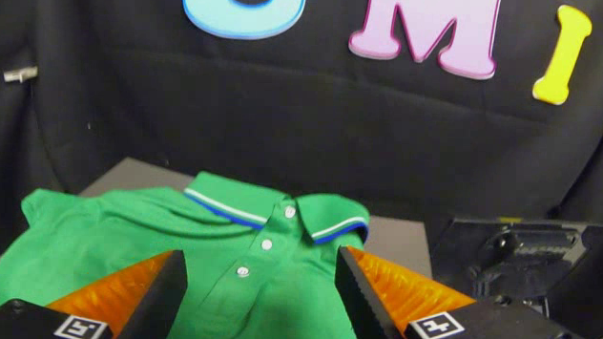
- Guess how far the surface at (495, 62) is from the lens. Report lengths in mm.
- 650mm
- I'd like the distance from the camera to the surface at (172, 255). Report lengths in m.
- 0.136m
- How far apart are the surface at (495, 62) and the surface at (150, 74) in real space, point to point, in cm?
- 96.4cm
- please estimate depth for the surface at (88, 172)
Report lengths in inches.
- 38.2in
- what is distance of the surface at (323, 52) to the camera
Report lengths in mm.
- 686mm
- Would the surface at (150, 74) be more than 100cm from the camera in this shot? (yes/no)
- no
